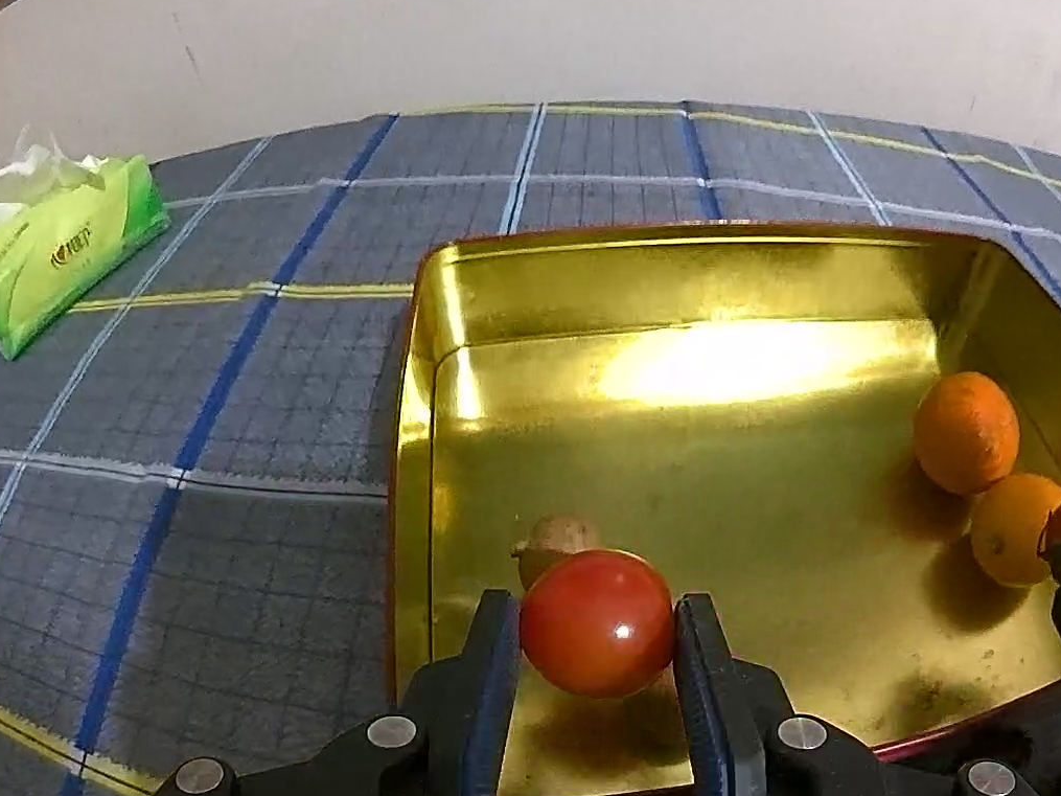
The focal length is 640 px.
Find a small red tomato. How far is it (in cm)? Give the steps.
Position in the image: (598, 633)
Opposite edges: (596, 549), (596, 697)
Apparent span = 697 - 549 = 148 px
Physical span ~ 2.7 cm
Depth = focal length * physical span / apparent span = 640 * 2.7 / 148 = 11.7 cm
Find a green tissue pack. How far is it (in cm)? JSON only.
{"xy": [98, 204], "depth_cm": 26.7}
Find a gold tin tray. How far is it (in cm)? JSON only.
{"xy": [714, 392], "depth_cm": 23.0}
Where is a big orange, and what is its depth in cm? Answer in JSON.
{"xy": [964, 421], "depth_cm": 18.1}
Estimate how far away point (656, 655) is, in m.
0.110
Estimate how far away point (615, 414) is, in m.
0.223
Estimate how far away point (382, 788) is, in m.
0.066
